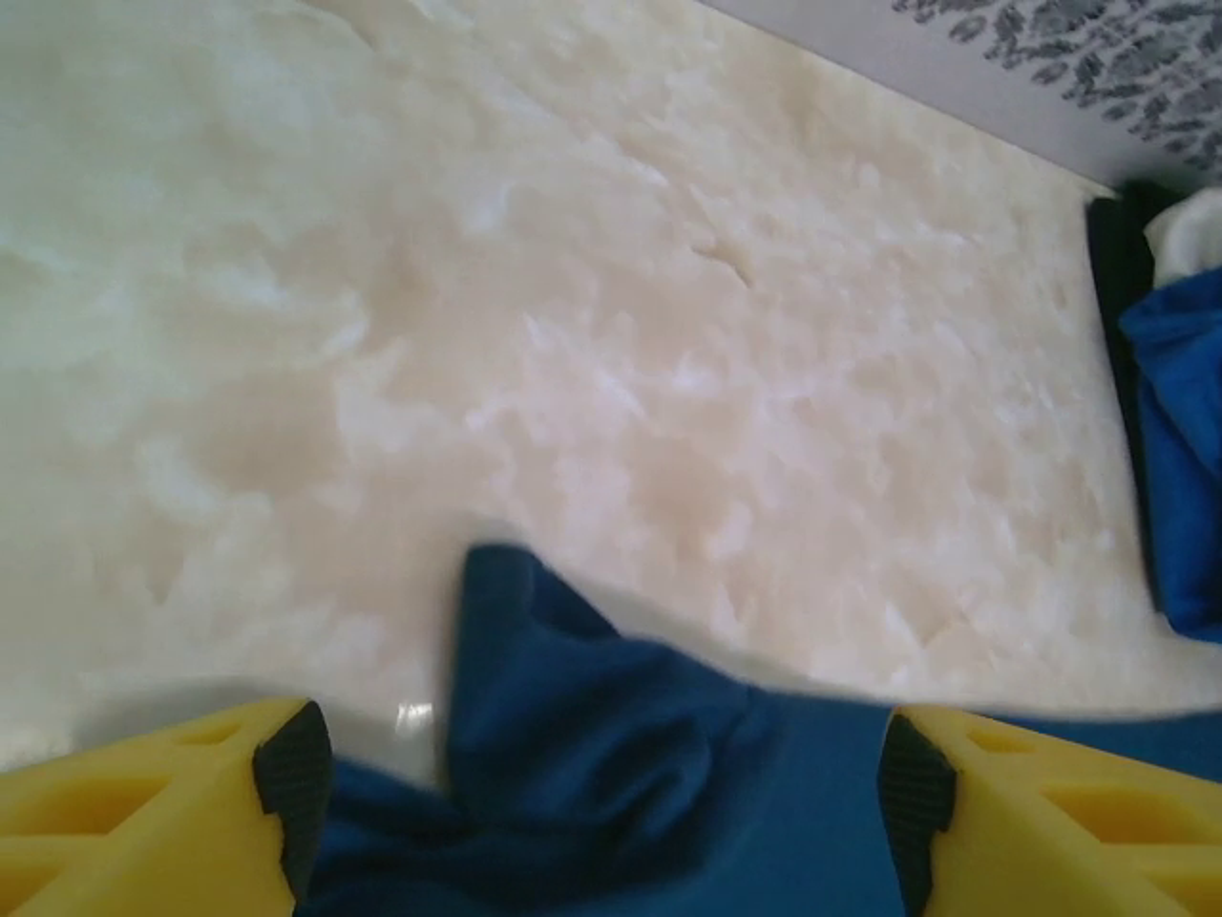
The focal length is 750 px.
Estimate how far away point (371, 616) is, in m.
0.206
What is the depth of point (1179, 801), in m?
0.067
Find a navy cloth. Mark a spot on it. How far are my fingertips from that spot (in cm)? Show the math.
Where the fingertips would meet: at (604, 739), depth ≈ 9.4 cm
Navy cloth: at (1173, 329), depth ≈ 37.7 cm
Forward = object depth - fingertip depth = 37.7 - 9.4 = 28.3 cm
Right of the fingertips ≈ 29.2 cm
Down from the fingertips ≈ -10.3 cm
Total distance = sqrt(forward^2 + right^2 + down^2) = sqrt(28.3^2 + 29.2^2 + (-10.3)^2) = 41.9 cm
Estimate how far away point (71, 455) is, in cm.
18.0
